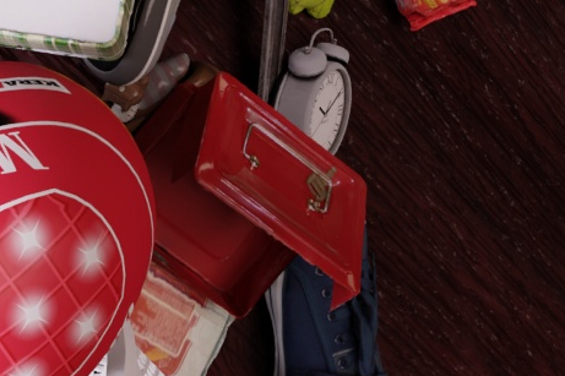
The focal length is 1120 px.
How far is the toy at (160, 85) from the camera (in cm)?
88.9
